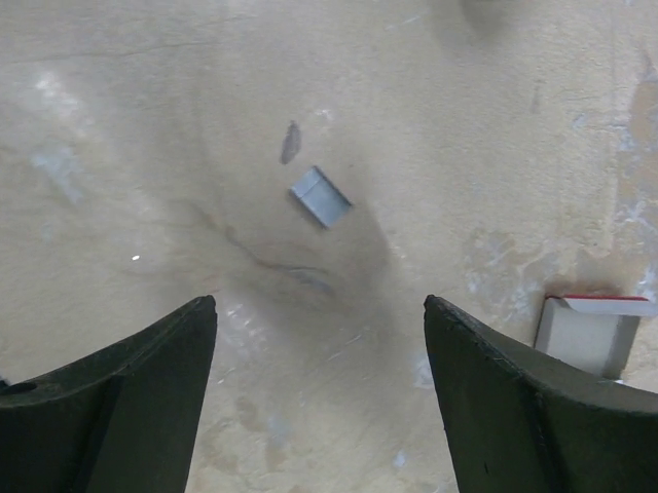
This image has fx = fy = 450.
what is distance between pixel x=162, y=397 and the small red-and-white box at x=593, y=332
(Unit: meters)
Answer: ~0.174m
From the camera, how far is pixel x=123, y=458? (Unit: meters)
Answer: Close to 0.082m.
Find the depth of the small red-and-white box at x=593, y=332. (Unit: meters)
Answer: Around 0.189m.
